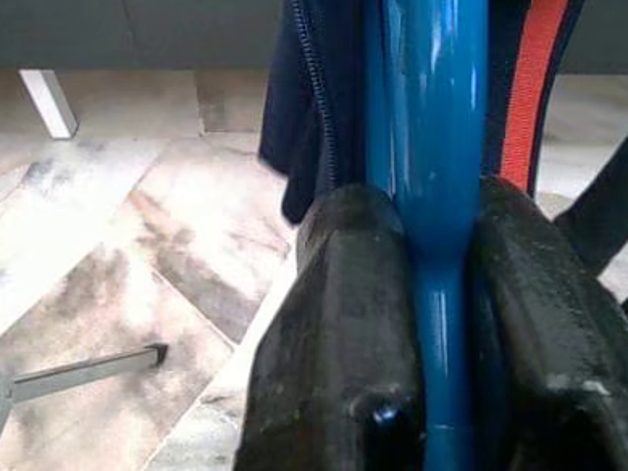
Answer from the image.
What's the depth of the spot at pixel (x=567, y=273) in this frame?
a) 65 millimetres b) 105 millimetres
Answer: a)
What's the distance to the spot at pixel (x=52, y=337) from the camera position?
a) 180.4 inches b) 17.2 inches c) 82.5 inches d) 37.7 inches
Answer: d)
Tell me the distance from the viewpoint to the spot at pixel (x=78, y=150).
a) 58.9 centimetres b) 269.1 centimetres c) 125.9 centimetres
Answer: c)
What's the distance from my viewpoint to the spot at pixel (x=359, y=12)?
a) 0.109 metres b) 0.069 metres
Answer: a)
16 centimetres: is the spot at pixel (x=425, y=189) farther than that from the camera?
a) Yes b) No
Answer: b)
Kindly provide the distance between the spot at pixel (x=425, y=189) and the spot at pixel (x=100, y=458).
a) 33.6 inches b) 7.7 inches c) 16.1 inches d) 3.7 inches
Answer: a)
